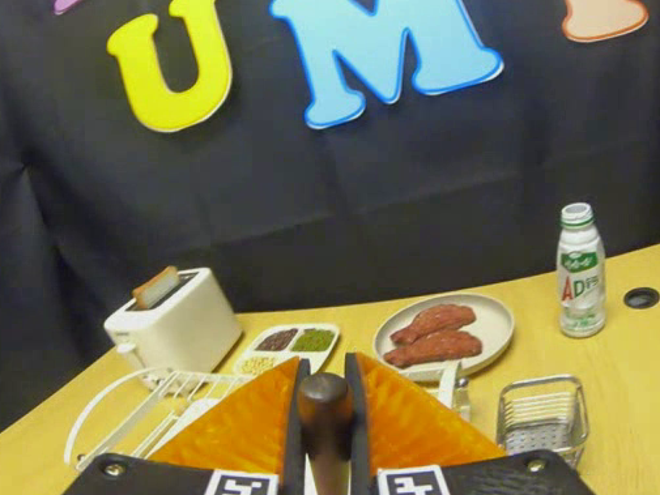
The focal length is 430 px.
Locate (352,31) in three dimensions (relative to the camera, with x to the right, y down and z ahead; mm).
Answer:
(39, -419, 643)

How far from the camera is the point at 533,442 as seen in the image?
0.321m

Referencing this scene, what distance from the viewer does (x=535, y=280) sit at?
2.152 ft

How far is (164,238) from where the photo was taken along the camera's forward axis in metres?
0.907

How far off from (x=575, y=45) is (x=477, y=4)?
18.1cm

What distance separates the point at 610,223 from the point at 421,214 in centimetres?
34.0

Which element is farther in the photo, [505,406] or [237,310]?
[237,310]

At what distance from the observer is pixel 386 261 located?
77.9 cm

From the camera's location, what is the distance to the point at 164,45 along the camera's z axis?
0.744 metres

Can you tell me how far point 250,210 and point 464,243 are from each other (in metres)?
0.409

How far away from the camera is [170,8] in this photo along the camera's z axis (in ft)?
2.322

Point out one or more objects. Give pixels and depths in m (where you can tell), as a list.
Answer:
- white toaster [174, 320]: 0.623 m
- spoon [327, 460]
- small bottle [580, 272]: 0.432 m
- small wire basket [541, 418]
- white wire dish rack [139, 408]

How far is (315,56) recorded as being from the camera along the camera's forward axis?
67.7 cm

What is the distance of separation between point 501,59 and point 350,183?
358mm

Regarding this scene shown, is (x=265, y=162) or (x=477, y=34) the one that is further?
(x=265, y=162)

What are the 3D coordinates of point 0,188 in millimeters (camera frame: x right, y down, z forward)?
(-853, -137, 862)

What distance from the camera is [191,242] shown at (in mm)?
889

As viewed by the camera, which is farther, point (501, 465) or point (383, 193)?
point (383, 193)
